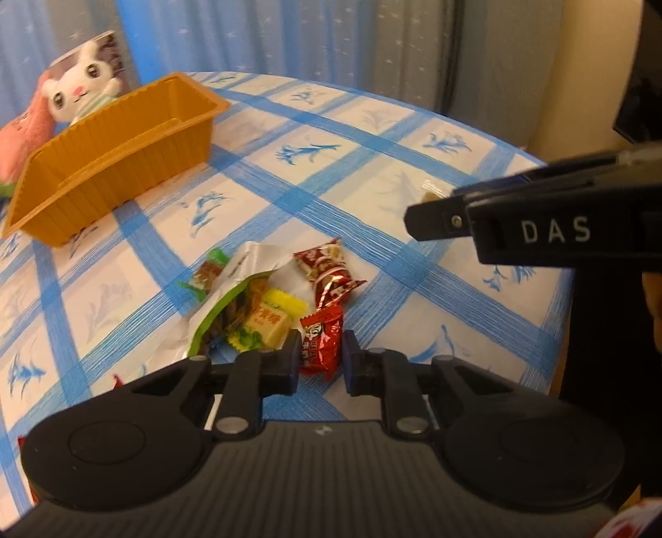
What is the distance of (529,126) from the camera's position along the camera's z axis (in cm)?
92.9

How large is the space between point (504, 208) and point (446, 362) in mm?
51

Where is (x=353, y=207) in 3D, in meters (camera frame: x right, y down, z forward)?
(0.024, -0.043, 0.244)

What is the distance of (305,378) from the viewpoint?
6.36 inches

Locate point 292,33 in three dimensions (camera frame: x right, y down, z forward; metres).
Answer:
(-0.086, -0.655, 0.708)

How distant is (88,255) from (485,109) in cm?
121.2

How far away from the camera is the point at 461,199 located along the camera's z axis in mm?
115

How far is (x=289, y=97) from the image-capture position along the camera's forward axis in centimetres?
40.4

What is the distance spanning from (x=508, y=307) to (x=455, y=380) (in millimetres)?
131

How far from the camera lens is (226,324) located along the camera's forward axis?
0.166 metres

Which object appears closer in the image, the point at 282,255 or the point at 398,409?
the point at 398,409

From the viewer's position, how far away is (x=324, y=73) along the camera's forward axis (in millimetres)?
887

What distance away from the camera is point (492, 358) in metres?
0.157

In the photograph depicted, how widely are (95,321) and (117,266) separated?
0.179ft

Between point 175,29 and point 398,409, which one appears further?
point 175,29

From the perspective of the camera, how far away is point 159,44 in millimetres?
557

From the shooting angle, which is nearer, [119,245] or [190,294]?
[190,294]
